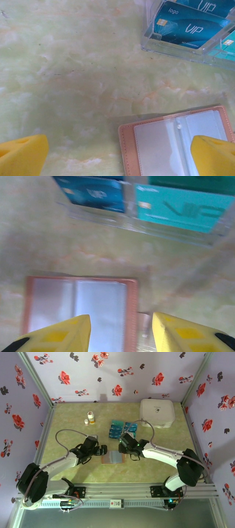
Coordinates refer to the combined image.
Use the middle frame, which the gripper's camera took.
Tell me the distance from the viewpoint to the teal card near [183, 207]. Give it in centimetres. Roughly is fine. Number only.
14
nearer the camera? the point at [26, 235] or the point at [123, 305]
point at [123, 305]
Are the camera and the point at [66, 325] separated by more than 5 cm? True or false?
true
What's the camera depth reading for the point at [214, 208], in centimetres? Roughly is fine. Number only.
13
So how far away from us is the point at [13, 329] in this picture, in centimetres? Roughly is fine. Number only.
22
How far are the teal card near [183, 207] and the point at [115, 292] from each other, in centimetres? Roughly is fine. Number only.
12
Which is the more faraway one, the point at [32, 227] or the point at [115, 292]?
point at [32, 227]
